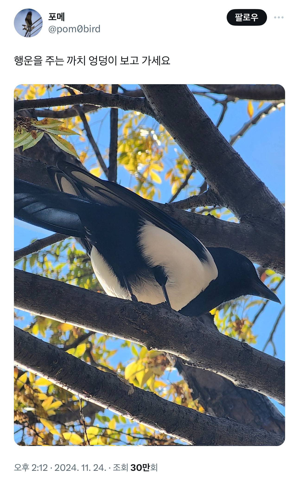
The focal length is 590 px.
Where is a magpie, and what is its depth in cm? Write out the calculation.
Position in the image: (137, 243)
Opposite edges: (16, 181), (278, 300)
Size in pixels = √((278 − 16)² + (300 − 181)²) = 288 px
Real size ≈ 32.0 cm
Distance from the camera = focal length × real size / size in pixels = 590 × 32.0 / 288 = 65.6 cm
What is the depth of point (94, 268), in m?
0.642
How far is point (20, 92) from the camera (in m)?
0.661
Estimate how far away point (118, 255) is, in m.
0.647
